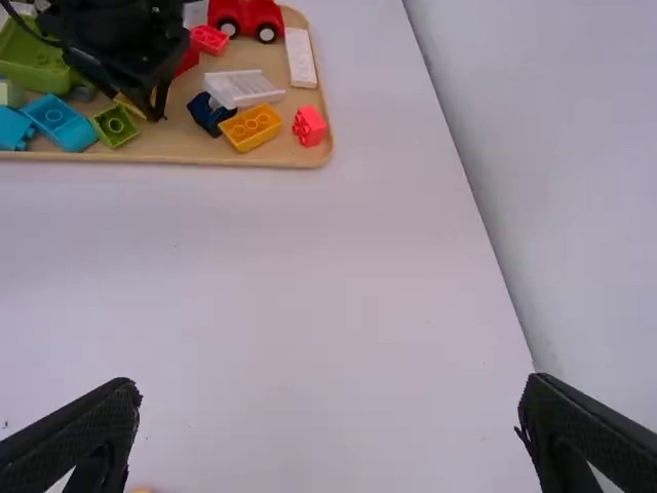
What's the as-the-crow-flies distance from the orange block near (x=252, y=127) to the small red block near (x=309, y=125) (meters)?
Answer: ~0.062 meters
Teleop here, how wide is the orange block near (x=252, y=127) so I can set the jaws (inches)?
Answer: ~1.6 inches
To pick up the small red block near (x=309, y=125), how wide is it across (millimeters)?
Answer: ~38 millimeters
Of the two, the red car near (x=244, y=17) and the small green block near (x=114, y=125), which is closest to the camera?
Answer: the small green block
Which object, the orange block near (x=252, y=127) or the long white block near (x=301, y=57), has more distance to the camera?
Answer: the long white block
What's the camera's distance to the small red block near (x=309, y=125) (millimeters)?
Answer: ~438 millimeters
